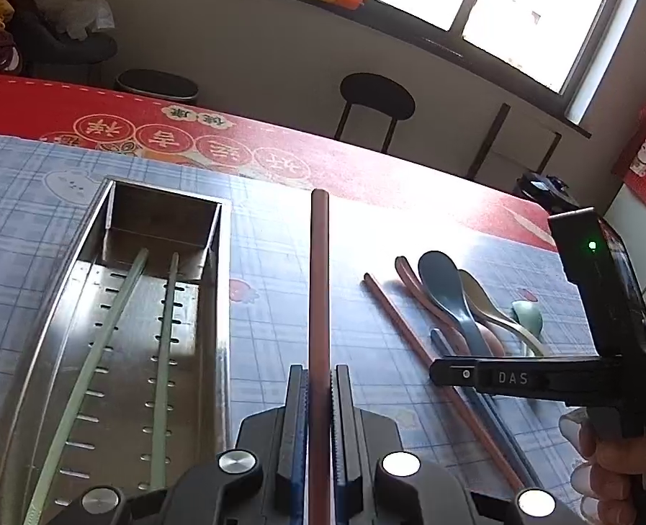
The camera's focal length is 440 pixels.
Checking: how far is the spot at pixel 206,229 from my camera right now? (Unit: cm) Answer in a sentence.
The spot at pixel 206,229 is at a depth of 32.2 centimetres.
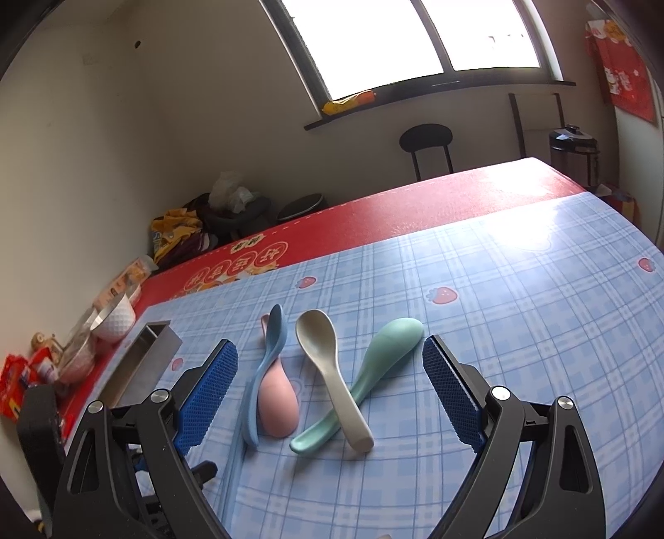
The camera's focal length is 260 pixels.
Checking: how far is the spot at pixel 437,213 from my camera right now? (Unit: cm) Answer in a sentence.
The spot at pixel 437,213 is at a depth of 35.3 centimetres.
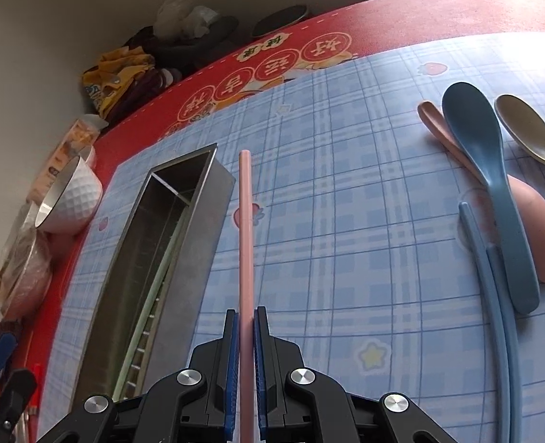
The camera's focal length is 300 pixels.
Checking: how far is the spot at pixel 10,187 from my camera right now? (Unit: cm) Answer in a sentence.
The spot at pixel 10,187 is at a depth of 57.5 centimetres.
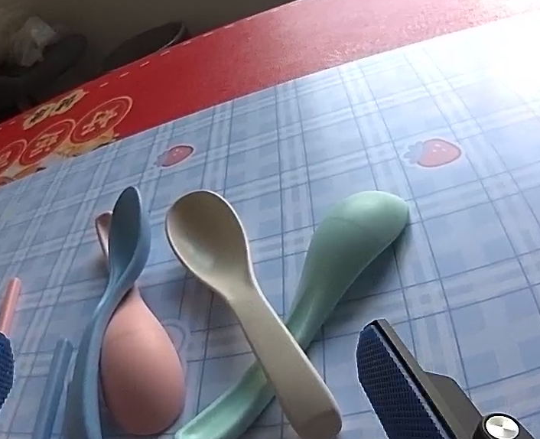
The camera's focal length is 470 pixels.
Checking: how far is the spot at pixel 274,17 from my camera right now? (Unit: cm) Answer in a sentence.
The spot at pixel 274,17 is at a depth of 47.8 centimetres.
